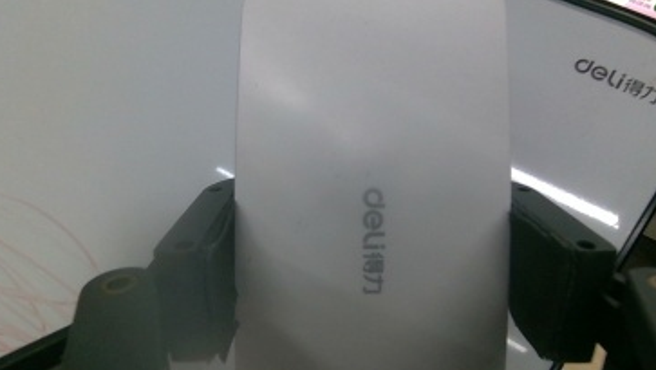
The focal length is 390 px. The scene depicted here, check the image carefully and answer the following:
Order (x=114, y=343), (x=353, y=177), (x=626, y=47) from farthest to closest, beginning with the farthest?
(x=626, y=47)
(x=353, y=177)
(x=114, y=343)

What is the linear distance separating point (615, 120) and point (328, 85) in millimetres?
115

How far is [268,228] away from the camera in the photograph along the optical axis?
0.08 meters

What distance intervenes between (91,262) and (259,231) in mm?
141

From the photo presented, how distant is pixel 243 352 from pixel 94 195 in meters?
0.14

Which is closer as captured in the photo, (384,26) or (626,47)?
(384,26)

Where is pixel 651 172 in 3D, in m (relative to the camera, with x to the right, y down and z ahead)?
(0.110, -0.004, 0.133)

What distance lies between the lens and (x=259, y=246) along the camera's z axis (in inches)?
3.28

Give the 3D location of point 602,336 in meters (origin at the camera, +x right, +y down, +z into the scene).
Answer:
(0.048, 0.027, 0.069)

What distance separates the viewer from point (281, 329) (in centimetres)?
8.4

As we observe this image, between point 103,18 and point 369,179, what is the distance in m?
0.19

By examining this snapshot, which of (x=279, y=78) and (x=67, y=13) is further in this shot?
(x=67, y=13)

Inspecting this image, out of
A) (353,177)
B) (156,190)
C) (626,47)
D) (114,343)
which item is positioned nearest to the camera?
(114,343)

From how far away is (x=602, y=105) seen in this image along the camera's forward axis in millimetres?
139

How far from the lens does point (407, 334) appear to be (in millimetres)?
83

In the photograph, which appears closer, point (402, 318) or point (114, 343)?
point (114, 343)

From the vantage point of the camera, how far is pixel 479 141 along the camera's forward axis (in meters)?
0.08

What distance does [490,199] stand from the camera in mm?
84

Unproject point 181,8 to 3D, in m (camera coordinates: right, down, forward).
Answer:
(-0.070, -0.085, 0.186)

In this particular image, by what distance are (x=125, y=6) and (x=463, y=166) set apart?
19.0 cm

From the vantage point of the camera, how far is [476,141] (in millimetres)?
83

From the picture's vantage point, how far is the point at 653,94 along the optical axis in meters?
0.13

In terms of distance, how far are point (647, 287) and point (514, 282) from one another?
0.082ft
